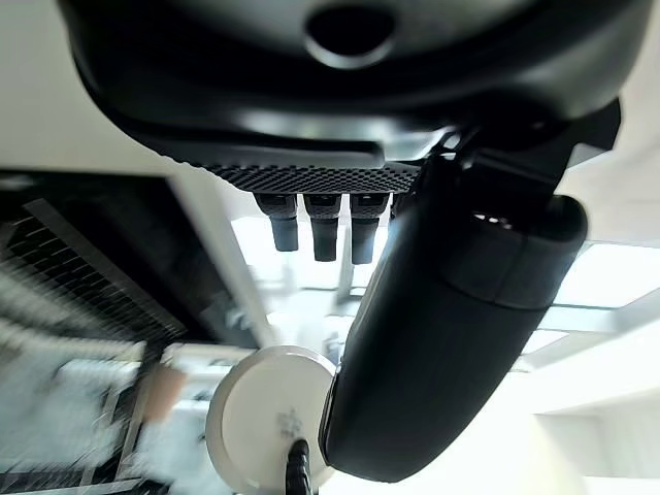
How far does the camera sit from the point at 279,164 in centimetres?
7.0

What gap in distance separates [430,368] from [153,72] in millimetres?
72

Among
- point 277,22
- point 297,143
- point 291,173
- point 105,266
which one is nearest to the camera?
point 277,22

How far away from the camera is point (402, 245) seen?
0.198 feet

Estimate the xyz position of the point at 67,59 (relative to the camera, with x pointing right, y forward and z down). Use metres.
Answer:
(-0.192, 0.214, -0.140)

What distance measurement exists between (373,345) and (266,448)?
1.265 ft

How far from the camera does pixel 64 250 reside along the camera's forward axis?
429mm

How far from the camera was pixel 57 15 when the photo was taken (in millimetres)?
189

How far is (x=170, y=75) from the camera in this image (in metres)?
0.048

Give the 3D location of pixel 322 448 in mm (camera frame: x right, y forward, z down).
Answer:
(-7, 95, 56)

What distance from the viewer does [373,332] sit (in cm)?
6.8

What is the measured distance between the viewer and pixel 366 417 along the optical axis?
0.251 ft

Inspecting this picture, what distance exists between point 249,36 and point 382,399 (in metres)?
0.073

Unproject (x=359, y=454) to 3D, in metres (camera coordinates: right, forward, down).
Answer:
(0.004, 0.082, 0.050)

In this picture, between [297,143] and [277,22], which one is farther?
[297,143]

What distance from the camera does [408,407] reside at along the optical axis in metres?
0.072

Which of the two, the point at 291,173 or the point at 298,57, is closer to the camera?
the point at 298,57

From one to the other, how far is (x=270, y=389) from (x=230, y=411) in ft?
0.172

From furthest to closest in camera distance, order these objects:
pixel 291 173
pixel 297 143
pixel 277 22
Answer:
1. pixel 291 173
2. pixel 297 143
3. pixel 277 22

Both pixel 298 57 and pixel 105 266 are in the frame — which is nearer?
pixel 298 57

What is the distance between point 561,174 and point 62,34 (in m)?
0.297

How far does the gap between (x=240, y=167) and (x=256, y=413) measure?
1.270 ft

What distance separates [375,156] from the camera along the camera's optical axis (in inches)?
2.52
